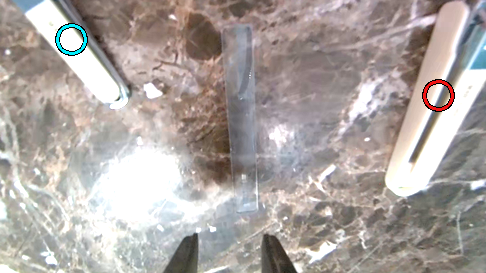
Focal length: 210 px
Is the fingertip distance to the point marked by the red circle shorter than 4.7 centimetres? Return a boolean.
false
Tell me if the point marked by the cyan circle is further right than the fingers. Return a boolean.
false
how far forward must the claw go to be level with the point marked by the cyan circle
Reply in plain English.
About 1.7 centimetres.
